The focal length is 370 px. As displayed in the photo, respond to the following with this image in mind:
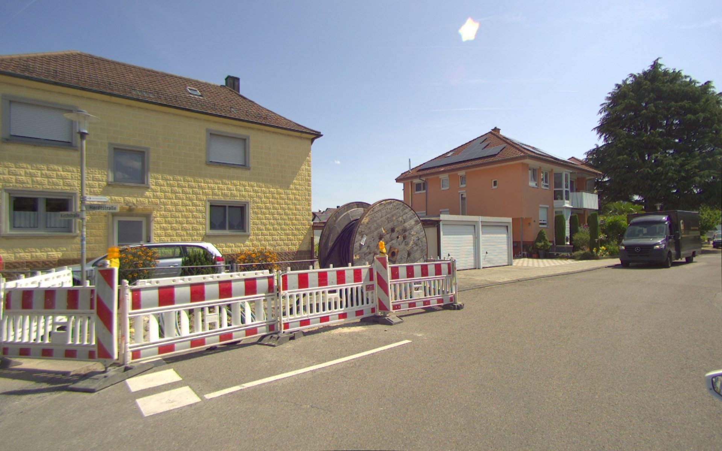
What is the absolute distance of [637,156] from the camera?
41998mm

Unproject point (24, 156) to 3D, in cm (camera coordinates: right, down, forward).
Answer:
(-1101, -225, 1201)

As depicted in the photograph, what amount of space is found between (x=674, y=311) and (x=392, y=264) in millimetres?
5629

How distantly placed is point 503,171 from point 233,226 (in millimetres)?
19828

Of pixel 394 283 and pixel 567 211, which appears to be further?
pixel 567 211

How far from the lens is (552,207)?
29.2m

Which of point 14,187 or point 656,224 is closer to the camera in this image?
point 14,187

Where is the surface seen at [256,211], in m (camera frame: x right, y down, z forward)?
(-4.91, -0.75, 16.97)

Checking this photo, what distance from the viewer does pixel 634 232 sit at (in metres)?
20.7

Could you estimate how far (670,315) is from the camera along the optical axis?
7.05 m

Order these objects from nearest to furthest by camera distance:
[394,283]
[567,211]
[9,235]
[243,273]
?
[394,283]
[243,273]
[9,235]
[567,211]

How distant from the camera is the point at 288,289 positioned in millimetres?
6197

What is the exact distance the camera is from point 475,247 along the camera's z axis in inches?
716

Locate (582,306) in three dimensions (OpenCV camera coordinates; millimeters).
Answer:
(4686, 1599, 7926)

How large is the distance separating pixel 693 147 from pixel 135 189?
4931 centimetres

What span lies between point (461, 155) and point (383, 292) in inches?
1019

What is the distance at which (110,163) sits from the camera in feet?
44.3

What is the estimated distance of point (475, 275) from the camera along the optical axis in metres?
14.5

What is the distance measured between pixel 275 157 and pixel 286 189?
1541 millimetres

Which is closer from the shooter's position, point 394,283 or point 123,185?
point 394,283

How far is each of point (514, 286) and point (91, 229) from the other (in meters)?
14.5

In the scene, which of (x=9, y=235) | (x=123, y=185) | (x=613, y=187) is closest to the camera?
(x=9, y=235)

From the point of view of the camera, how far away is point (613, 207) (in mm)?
28671
